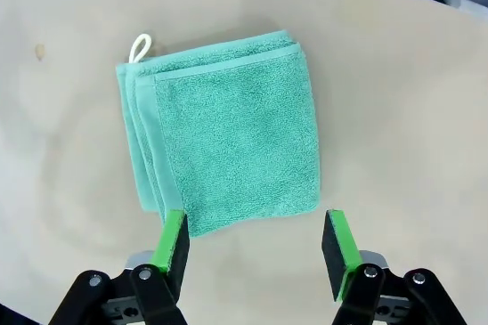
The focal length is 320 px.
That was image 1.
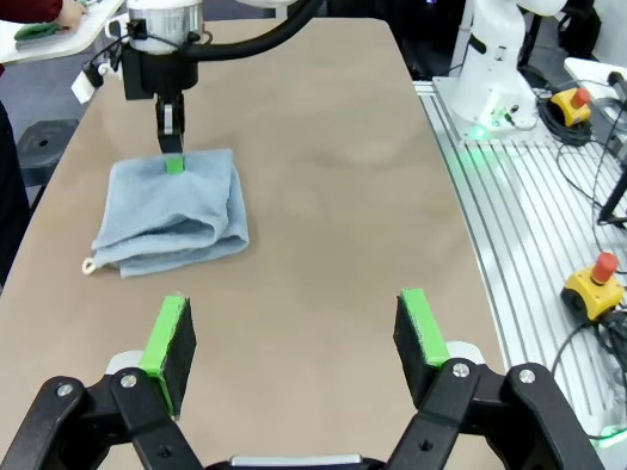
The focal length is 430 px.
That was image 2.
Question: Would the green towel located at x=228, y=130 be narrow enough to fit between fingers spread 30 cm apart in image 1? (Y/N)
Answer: Y

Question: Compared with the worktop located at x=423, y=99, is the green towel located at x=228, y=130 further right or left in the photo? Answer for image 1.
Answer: left

